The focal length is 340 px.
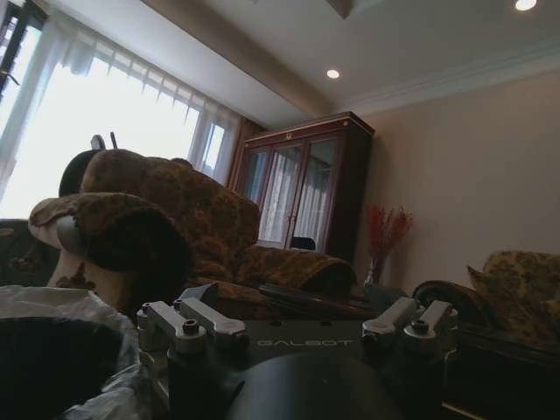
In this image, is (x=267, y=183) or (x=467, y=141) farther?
(x=267, y=183)

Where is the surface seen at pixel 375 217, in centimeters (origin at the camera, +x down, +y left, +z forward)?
(4.2, -83.5, 285.5)

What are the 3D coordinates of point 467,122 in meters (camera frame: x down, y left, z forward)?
(-0.729, -1.563, 2.764)

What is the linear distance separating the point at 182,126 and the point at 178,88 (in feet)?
1.385

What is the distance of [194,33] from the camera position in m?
2.896

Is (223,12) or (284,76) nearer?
(223,12)

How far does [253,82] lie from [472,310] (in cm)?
278.9

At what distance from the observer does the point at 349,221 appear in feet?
10.371

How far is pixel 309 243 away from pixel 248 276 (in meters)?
1.492

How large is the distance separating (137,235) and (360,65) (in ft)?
9.496

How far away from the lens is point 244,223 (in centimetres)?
202.0

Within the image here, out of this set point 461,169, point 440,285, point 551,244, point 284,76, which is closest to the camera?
point 440,285

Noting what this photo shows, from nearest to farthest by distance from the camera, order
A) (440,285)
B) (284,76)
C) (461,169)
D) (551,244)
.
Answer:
1. (440,285)
2. (551,244)
3. (461,169)
4. (284,76)

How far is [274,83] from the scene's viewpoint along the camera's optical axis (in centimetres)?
351.7

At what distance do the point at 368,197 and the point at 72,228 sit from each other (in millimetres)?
2767

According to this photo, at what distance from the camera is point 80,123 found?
321.0 cm

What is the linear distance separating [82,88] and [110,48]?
0.523m

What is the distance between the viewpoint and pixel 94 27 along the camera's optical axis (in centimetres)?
312.5

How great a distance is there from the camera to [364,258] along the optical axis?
3.123 m

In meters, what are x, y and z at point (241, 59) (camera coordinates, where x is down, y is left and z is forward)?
(-1.444, 0.326, 3.229)

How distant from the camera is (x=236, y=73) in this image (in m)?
3.349

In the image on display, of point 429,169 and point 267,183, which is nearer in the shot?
point 429,169

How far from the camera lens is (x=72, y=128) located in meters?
3.162
